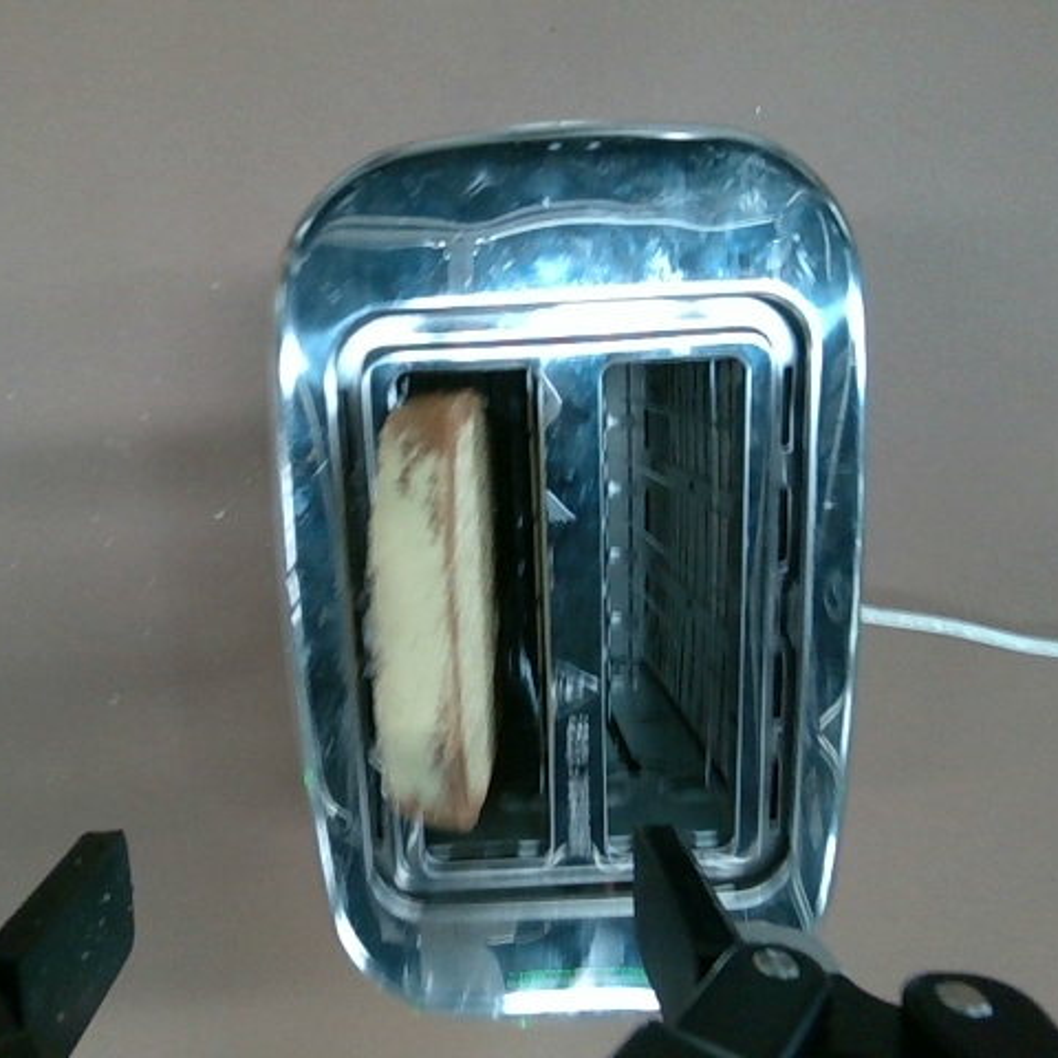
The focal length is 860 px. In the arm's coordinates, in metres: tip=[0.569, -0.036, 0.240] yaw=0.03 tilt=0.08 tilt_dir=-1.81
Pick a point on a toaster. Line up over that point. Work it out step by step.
Toaster: pixel (565, 212)
Spot straight below the gripper: (397, 742)
Offset right in the image ≈ 0.042 m
Offset up in the image ≈ 0.125 m
Image right, in the arm's axes = (cos(yaw), sin(yaw)) = (cos(0.03), sin(0.03)) = (1.000, 0.030)
Image up, in the arm's axes = (-sin(yaw), cos(yaw)) = (-0.030, 1.000)
Move = offset right * image right + offset up * image up = 0.042 * (1.000, 0.030) + 0.125 * (-0.030, 1.000) = (0.038, 0.126) m
New position = tip + move = (0.569, -0.036) + (0.038, 0.126) = (0.607, 0.090) m
Length of the move = sqrt(0.038^2 + 0.126^2) = 0.132 m
Lined up before the move (within 0.02 m)? 0.132 >= 0.02, so no
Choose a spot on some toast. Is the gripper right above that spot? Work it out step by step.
Toast: pixel (437, 662)
Spot straight below the gripper: (397, 742)
Offset right in the image ≈ 0.010 m
Offset up in the image ≈ 0.021 m
Image right, in the arm's axes = (cos(yaw), sin(yaw)) = (cos(0.03), sin(0.03)) = (1.000, 0.030)
Image up, in the arm's axes = (-sin(yaw), cos(yaw)) = (-0.030, 1.000)
Move = offset right * image right + offset up * image up = 0.010 * (1.000, 0.030) + 0.021 * (-0.030, 1.000) = (0.009, 0.021) m
New position = tip + move = (0.569, -0.036) + (0.009, 0.021) = (0.578, -0.015) m
Length of the move = sqrt(0.009^2 + 0.021^2) = 0.023 m
Lined up (within 0.02 m)? 0.023 >= 0.02, so no
